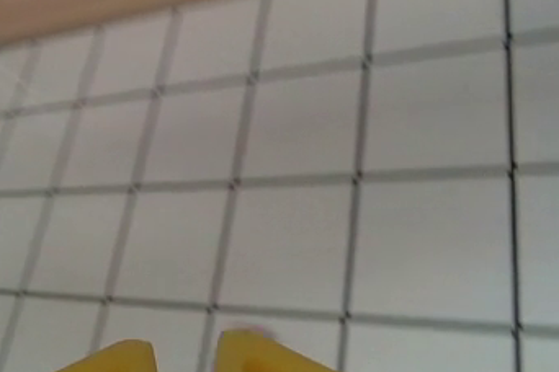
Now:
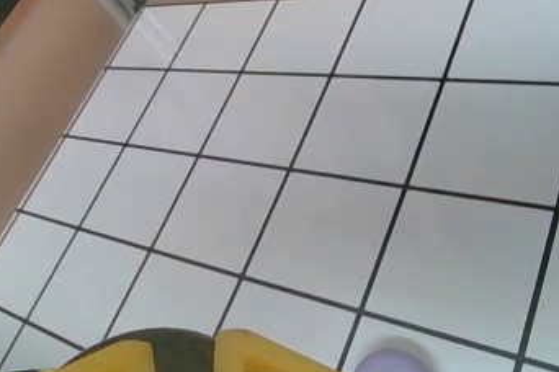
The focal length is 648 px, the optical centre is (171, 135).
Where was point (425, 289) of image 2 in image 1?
[263, 274]
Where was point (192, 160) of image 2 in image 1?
[46, 198]
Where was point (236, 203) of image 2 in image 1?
[92, 230]
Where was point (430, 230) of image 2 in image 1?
[260, 219]
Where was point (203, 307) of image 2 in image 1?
[77, 337]
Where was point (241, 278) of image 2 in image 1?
[106, 301]
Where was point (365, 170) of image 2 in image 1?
[199, 175]
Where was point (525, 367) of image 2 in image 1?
[351, 324]
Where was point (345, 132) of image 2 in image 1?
[177, 143]
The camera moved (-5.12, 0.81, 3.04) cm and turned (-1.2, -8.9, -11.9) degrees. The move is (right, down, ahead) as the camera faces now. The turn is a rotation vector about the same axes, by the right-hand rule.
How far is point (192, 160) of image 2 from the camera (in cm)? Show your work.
Same point in image 1: (46, 198)
Lens distortion: small
With the camera's turn undone = (46, 198) rotated by (1.2, 8.9, 11.9) degrees = (139, 167)
Disparity in x = 139 - 192 = -53 px
Pixels from centre = 139 - 171 = -32 px
Depth = (focal length × move right - pixels from centre × move ahead) / disparity = (648 × (-5.12) - (-32) × 3.04) / (-53) = (-3317.76 - (-97.28)) / (-53) = -3220.48 / (-53) = 60.8 cm
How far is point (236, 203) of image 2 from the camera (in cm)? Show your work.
Same point in image 1: (92, 230)
Lens distortion: small
With the camera's turn undone = (92, 230) rotated by (1.2, 8.9, 11.9) degrees = (176, 208)
Disparity in x = 176 - 236 = -60 px
Pixels from centre = 176 - 171 = 5 px
Depth = (focal length × move right - pixels from centre × move ahead) / disparity = (648 × (-5.12) - 5 × 3.04) / (-60) = (-3317.76 - 15.2) / (-60) = -3332.96 / (-60) = 55.5 cm
